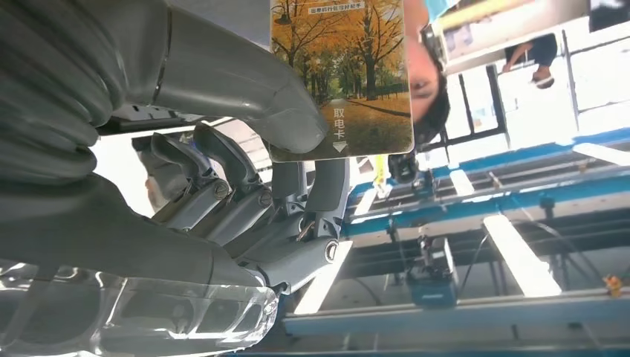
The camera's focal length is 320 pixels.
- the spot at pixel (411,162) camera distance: 2.23 metres.
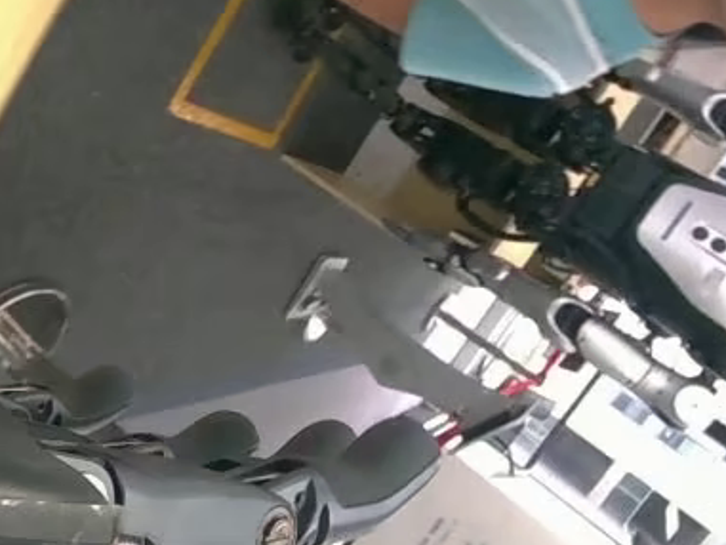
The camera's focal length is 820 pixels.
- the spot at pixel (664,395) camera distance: 1.79 metres.
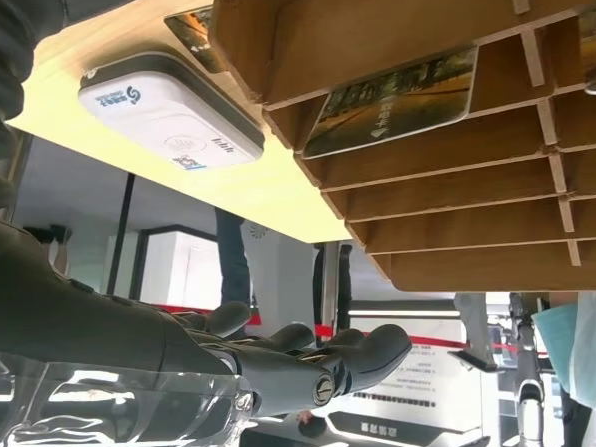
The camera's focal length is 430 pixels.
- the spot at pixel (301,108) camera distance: 0.20 metres.
